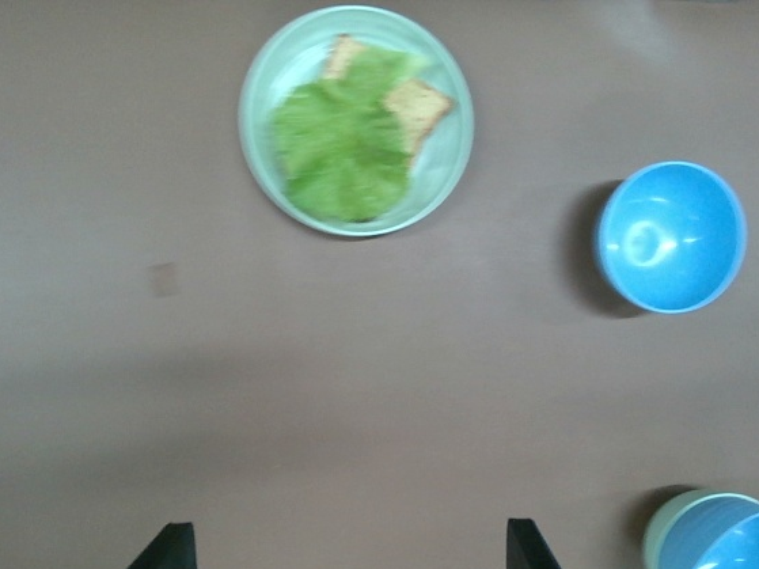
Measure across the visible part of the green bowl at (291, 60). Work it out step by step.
Real size ~ 20.7 cm
Edge pixels: (241, 92), (470, 150)
Apparent size = sqrt((470 - 241)**2 + (150 - 92)**2) = 236 px
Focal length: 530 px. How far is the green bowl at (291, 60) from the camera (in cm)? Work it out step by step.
Depth = focal length * real size / apparent size = 530 * 20.7 / 236 = 46.5 cm
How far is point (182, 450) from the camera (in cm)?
49.1
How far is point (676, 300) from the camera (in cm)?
48.1
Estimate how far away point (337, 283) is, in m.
0.491
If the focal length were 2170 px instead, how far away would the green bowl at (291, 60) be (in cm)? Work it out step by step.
Depth = focal length * real size / apparent size = 2170 * 20.7 / 236 = 190.3 cm
